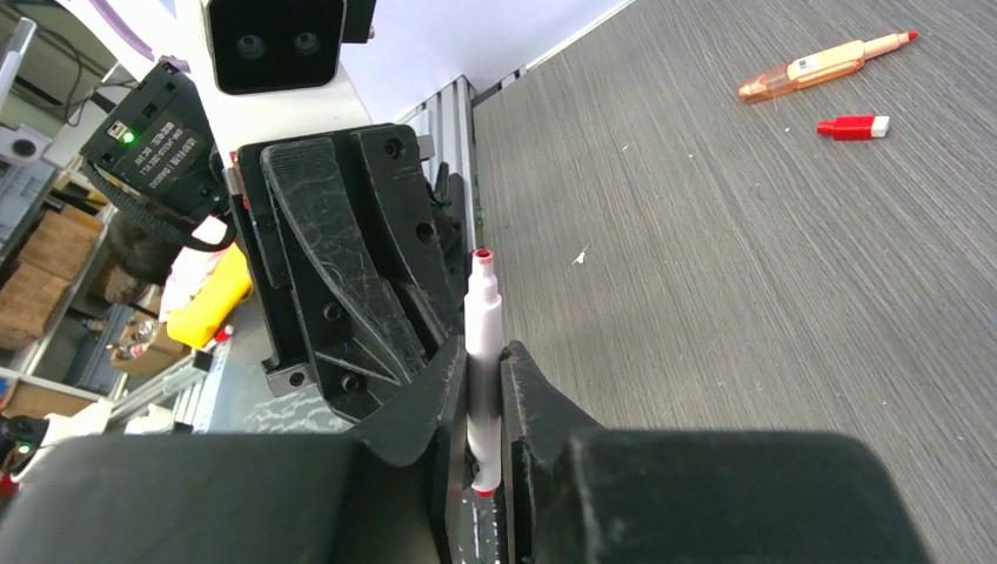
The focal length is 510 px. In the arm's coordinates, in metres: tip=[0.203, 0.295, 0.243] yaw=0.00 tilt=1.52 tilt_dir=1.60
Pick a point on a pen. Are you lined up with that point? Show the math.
Pen: pixel (832, 64)
Where the gripper would land if lowered vertically: (689, 508)
Error right in the picture ≈ 0.181 m
Error up in the picture ≈ 0.287 m
Picture right, in the arm's axes = (cos(yaw), sin(yaw)) = (cos(0.00), sin(0.00)) = (1.000, 0.000)
Picture up, in the arm's axes = (-sin(yaw), cos(yaw)) = (0.000, 1.000)
Move = error right × picture right + error up × picture up = 0.181 × (1.000, 0.000) + 0.287 × (0.000, 1.000) = (0.181, 0.287) m
Goal = tip + move = (0.203, 0.295) + (0.181, 0.287) = (0.384, 0.582) m
Distance to move = √(0.181² + 0.287²) = 0.339 m
Lined up (within 0.02 m)? 0.339 ≥ 0.02, so no
